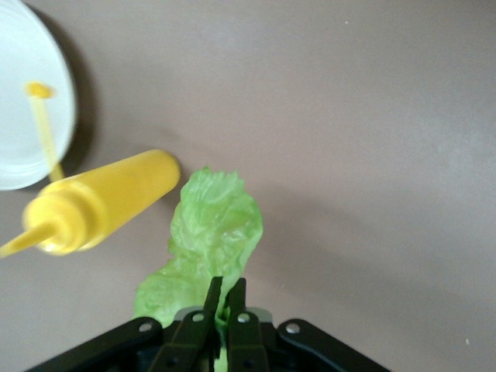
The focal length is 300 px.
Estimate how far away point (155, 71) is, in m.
0.282
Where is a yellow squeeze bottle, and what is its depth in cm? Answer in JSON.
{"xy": [80, 208], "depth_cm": 17.6}
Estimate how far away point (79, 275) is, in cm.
35.6
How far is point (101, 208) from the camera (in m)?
0.191
